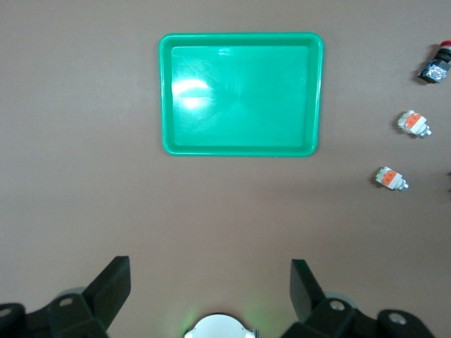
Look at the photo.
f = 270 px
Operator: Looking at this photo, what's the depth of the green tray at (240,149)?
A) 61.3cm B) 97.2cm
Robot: A)
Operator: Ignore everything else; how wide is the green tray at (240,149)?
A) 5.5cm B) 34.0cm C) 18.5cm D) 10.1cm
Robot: B)
